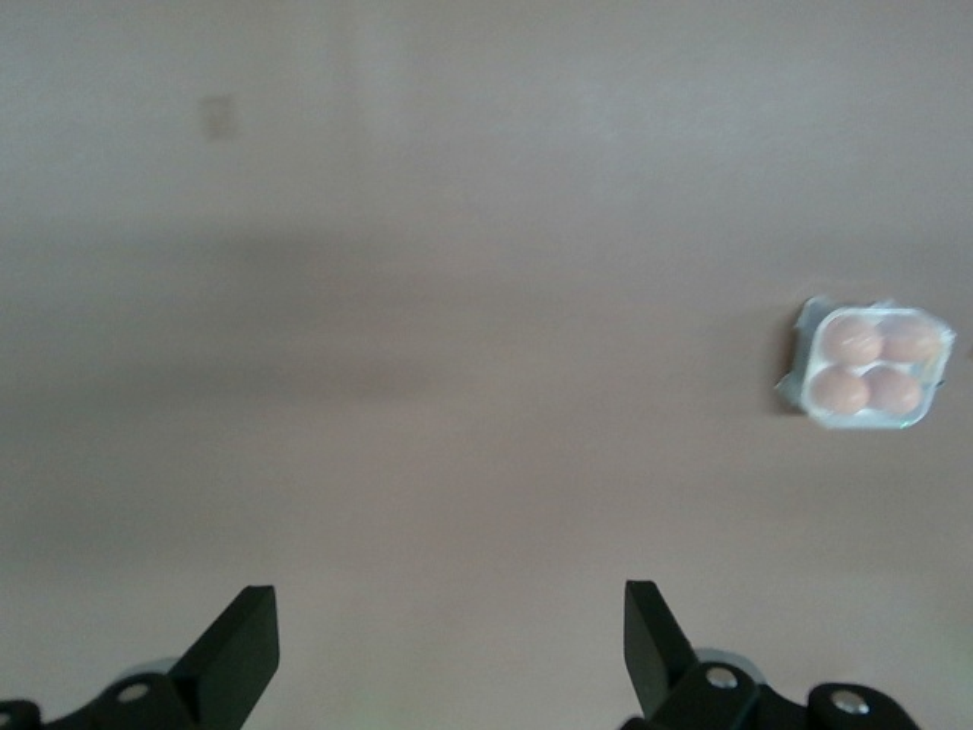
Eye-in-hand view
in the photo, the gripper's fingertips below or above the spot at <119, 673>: Above.
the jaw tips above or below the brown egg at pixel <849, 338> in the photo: Below.
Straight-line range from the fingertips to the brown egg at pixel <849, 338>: 445 millimetres.
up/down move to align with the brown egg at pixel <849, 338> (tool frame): Up 62 millimetres.
